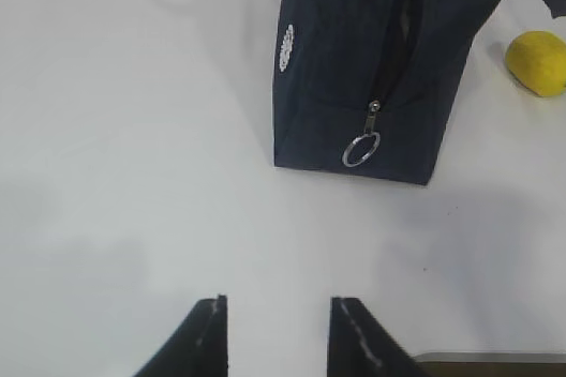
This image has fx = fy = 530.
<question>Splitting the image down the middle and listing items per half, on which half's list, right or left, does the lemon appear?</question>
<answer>right</answer>
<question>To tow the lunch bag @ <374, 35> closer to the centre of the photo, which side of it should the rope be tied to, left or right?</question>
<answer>left</answer>
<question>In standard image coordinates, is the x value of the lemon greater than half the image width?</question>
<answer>yes</answer>
